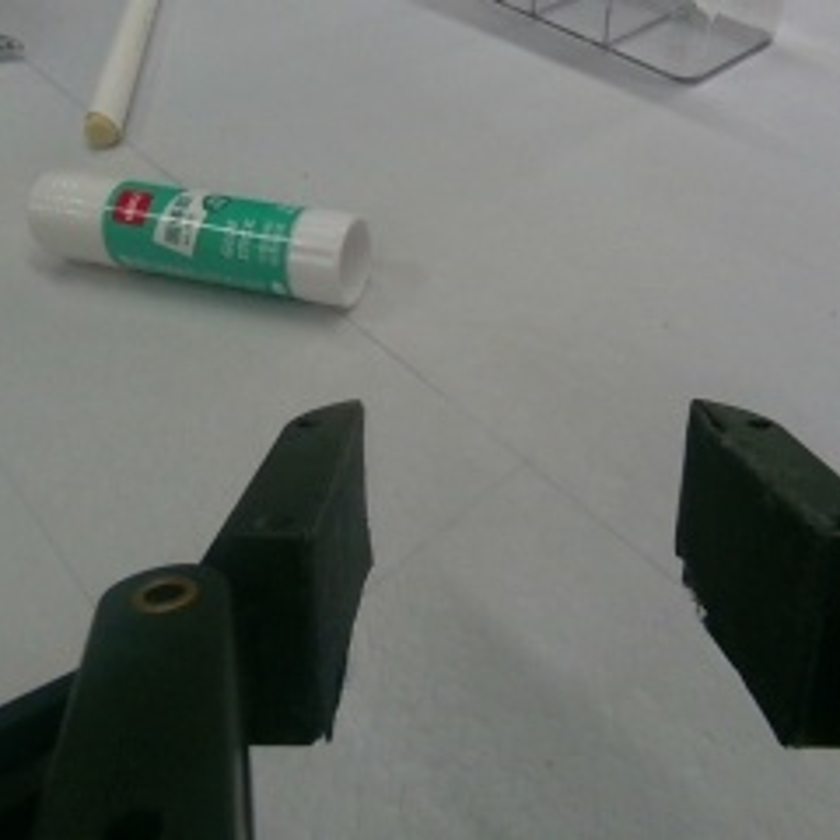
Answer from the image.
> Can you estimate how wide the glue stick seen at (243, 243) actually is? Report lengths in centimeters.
2.4 centimeters.
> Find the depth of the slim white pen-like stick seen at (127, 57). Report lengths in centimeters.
30.1 centimeters.
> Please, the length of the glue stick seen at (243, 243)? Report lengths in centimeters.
10.0 centimeters.
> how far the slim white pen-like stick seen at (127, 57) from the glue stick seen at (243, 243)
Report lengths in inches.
6.2 inches.
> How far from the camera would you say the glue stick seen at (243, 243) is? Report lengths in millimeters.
201 millimeters.
